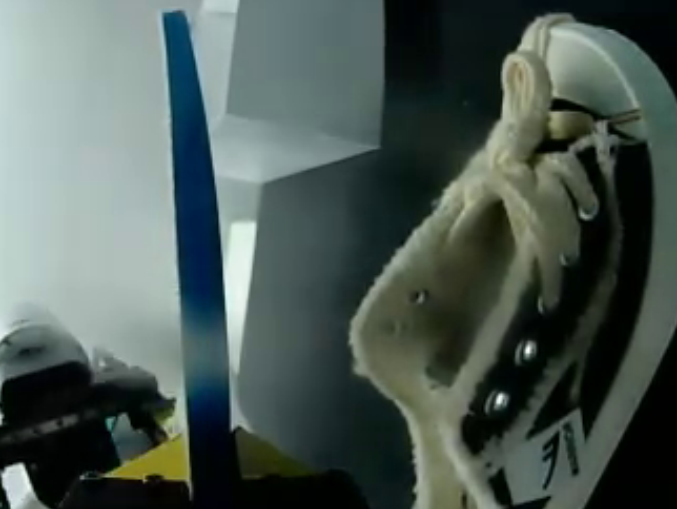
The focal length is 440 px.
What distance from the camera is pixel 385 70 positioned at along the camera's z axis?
0.386 metres

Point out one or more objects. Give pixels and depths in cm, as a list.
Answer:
- shoe (556,306): 13.4 cm
- insole (196,388): 8.3 cm

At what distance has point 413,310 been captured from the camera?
0.189m

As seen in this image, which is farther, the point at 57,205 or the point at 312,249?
the point at 57,205

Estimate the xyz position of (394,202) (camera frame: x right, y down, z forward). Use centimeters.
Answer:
(4.7, -4.2, 36.4)

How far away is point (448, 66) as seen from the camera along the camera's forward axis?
0.994 ft

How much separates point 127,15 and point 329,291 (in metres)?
1.448

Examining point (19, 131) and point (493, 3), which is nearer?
point (493, 3)

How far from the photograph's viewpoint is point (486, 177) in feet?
0.498

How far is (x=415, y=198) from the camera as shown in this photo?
33.7cm

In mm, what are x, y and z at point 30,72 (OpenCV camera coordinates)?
(-1026, -671, 1188)

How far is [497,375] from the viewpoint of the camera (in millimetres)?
129

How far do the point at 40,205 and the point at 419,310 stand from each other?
1.476 m

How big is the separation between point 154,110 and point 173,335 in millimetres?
806

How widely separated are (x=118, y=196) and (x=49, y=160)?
281 millimetres

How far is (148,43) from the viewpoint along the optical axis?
1.365 m

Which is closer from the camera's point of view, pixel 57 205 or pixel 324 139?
pixel 324 139

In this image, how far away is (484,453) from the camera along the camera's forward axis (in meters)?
0.132
